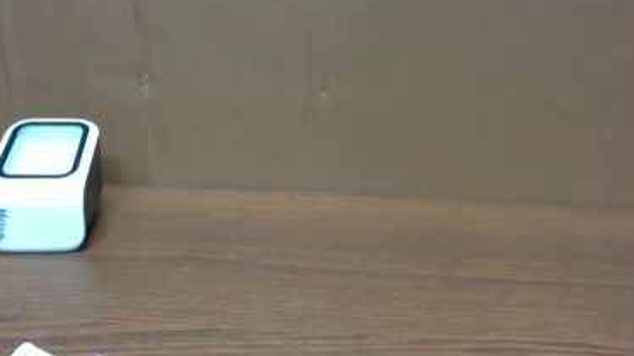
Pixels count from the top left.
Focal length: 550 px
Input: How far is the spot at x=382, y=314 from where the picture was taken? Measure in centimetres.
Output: That's 42.0 cm.
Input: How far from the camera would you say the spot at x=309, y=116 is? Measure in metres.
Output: Roughly 0.602 m.
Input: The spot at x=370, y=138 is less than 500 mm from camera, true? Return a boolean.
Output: false
